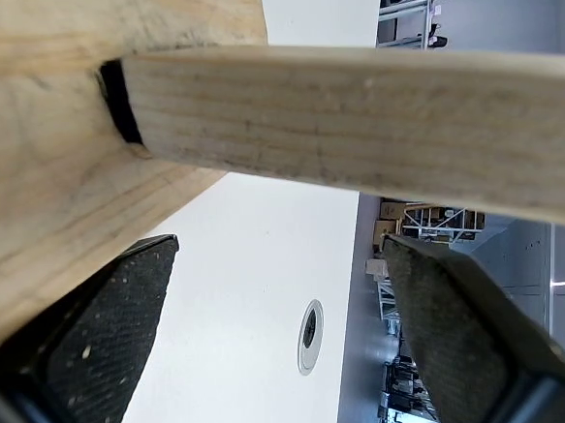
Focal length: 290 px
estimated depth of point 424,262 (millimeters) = 71
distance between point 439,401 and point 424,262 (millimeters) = 31
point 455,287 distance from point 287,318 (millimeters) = 161
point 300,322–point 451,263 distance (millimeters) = 182
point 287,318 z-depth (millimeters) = 205
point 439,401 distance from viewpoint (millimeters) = 64
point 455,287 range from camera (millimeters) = 60
